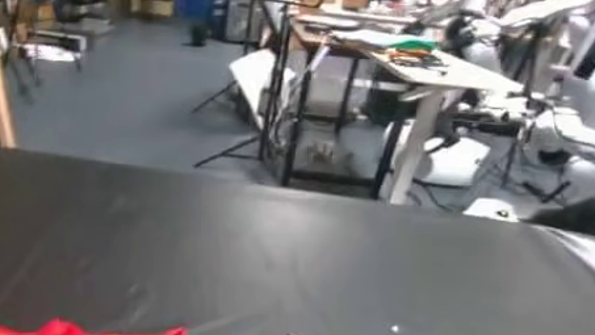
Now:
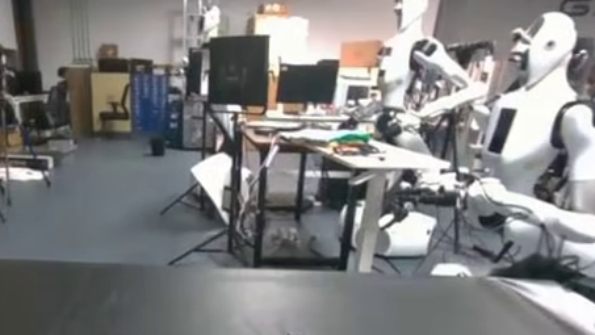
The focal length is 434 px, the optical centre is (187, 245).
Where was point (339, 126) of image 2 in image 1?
[402, 30]
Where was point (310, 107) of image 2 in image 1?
[373, 3]
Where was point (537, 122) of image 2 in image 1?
out of view
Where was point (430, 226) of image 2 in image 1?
[480, 155]
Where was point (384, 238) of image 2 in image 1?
[426, 163]
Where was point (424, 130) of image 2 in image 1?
[502, 43]
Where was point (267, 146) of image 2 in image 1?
[316, 46]
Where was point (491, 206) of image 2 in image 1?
[559, 142]
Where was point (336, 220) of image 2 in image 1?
[379, 137]
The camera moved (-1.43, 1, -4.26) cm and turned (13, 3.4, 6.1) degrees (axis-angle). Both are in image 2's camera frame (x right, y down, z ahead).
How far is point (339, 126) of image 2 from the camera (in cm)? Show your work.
Same point in image 1: (402, 30)
Lens distortion: small
Without the rotation = (402, 30) rotated by (-13, -3.4, -6.1) degrees = (338, 128)
Disparity in y = 128 − 126 = 2 px, too small to triangulate
Depth by eye ≈ 281.3 cm
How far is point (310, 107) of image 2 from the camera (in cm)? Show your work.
Same point in image 1: (373, 3)
Lens distortion: small
Without the rotation = (373, 3) rotated by (-13, -3.4, -6.1) degrees = (309, 108)
Disparity in x = 309 − 310 = -1 px, too small to triangulate
Depth by eye ≈ 379.7 cm
